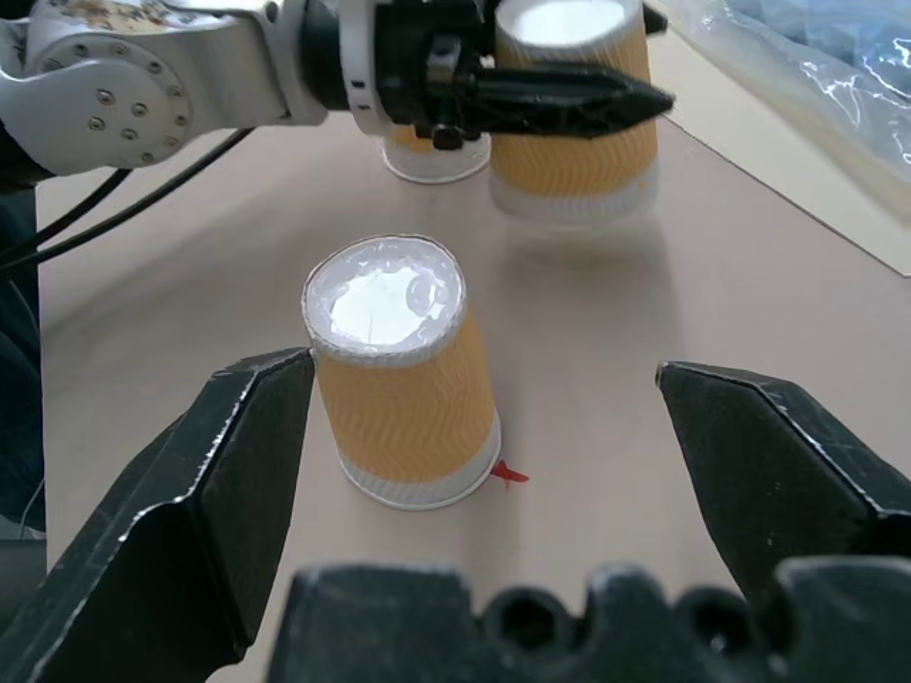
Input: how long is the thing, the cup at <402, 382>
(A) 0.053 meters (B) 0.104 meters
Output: B
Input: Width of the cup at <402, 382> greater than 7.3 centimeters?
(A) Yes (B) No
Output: B
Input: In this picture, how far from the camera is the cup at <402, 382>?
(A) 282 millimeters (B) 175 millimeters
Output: B
